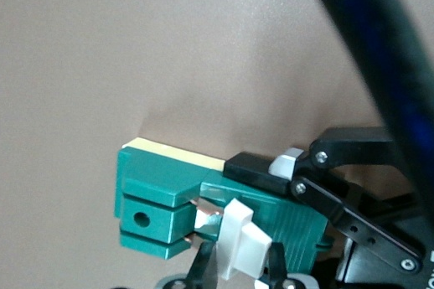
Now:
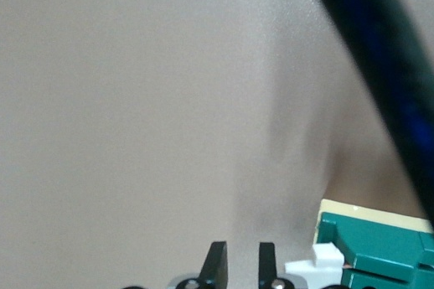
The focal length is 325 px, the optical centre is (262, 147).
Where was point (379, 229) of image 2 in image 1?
[171, 164]
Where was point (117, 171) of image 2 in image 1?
out of view
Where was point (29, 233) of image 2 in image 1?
out of view
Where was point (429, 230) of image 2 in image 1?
[223, 170]
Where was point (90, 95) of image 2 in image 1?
out of view
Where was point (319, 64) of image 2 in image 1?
out of view
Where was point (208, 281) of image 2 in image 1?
on the gripper
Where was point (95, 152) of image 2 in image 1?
out of view
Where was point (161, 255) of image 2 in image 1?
out of view
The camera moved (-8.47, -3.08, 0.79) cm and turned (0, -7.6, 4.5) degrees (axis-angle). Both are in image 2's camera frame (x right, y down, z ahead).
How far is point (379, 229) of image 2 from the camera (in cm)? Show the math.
In image 1: (171, 164)
Lens distortion: small
With the camera's turn undone = (171, 164) rotated by (0, 7.6, -4.5) degrees = (218, 169)
Shift in x = 218 - 379 = -161 px
Pixels from centre = 218 - 262 = -44 px
Depth = (focal length * move right - pixels from centre * move ahead) / shift = (325 * (-8.47) - (-44) * 0.79) / (-161) = (-2752.75 - (-34.76)) / (-161) = -2717.99 / (-161) = 16.9 cm
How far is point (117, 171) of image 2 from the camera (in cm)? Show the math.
In image 1: out of view, so can't triangulate
Estimated depth ~ 22.9 cm
